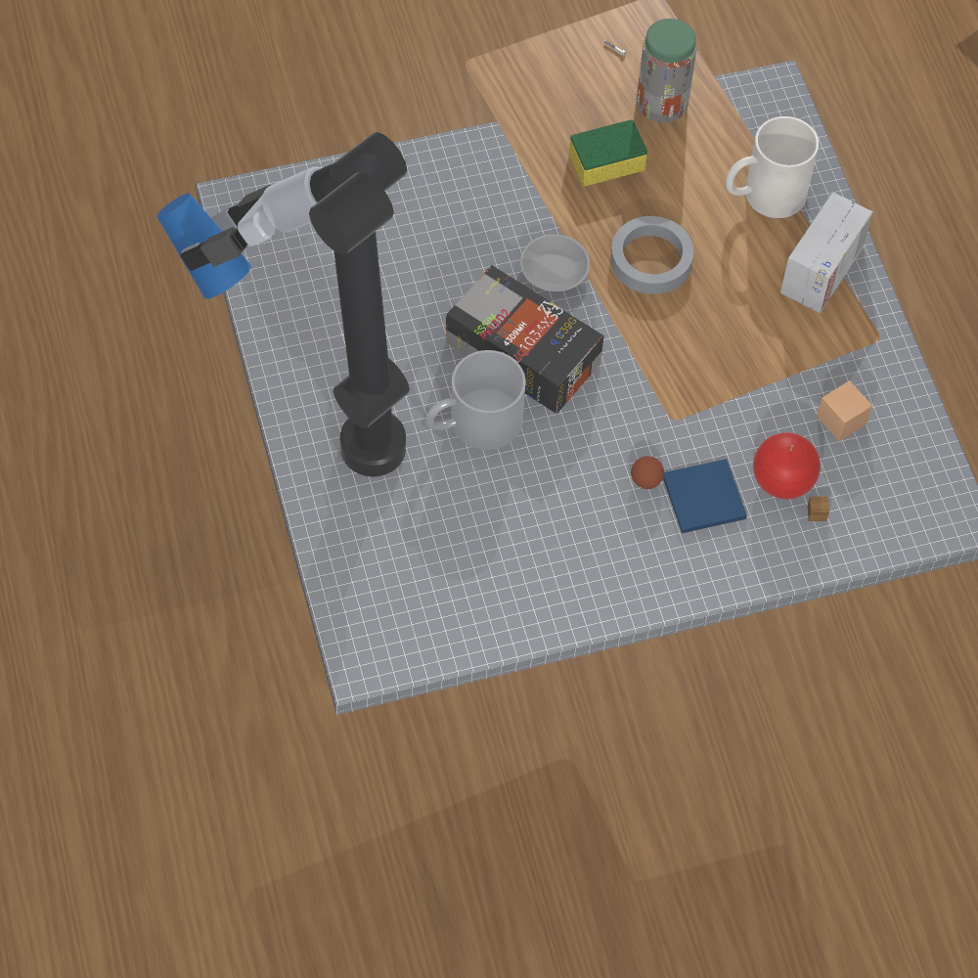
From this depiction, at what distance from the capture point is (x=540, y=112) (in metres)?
3.188

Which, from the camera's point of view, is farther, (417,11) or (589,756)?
(417,11)

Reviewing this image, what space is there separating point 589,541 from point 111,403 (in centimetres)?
117.5

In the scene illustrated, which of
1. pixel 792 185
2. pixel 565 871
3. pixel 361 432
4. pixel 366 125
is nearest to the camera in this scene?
pixel 361 432

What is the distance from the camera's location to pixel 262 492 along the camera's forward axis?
371.7 cm

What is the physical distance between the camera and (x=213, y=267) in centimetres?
289.3

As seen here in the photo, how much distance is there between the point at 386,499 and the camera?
2896mm

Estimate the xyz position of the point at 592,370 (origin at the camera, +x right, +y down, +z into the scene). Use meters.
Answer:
(0.127, -0.147, 2.983)

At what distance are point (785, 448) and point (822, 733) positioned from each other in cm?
80.6

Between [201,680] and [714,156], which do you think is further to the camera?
[201,680]

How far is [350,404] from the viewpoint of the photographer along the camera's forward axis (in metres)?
2.794

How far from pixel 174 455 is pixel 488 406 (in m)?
0.926

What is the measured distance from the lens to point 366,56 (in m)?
4.143

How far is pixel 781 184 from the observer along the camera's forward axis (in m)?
3.051

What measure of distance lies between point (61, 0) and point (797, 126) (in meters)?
1.641

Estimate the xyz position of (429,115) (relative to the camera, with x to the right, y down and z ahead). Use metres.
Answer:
(-0.100, -0.631, 4.083)

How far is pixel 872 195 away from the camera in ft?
13.203
